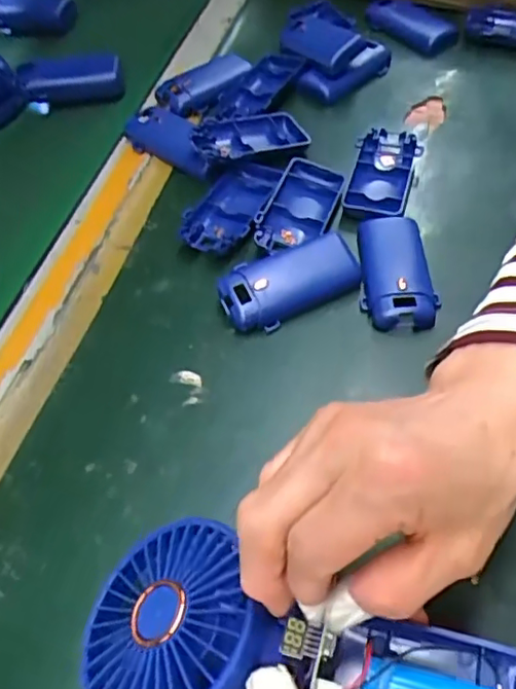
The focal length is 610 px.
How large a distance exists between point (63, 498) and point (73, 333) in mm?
111

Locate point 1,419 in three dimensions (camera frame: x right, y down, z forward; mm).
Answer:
(-155, 45, 372)

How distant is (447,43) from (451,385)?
47.8 cm

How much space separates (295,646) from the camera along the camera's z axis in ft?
0.704

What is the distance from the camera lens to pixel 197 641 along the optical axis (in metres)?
0.236

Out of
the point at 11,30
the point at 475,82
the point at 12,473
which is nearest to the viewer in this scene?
the point at 12,473

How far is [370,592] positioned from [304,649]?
0.108 feet

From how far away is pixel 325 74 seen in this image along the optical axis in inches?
21.07

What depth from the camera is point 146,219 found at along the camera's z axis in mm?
467

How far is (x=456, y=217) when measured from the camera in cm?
44.7

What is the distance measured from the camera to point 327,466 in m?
0.204

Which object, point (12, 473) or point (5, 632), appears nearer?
point (5, 632)

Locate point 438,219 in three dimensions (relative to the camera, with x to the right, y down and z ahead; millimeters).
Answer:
(134, -93, 444)

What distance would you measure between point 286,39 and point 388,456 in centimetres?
51.8

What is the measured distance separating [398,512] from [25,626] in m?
0.217

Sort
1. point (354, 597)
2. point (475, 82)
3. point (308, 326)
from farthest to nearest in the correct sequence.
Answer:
point (475, 82)
point (308, 326)
point (354, 597)

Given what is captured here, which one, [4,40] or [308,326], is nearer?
[308,326]

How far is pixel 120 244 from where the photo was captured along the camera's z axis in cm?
45.5

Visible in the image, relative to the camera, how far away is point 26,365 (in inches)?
15.36

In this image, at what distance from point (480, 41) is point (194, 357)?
0.446 meters

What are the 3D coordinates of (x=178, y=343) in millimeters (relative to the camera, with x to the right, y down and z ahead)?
(-52, 0, 397)

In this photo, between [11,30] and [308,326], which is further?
[11,30]

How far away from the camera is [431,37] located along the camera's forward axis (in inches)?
22.94
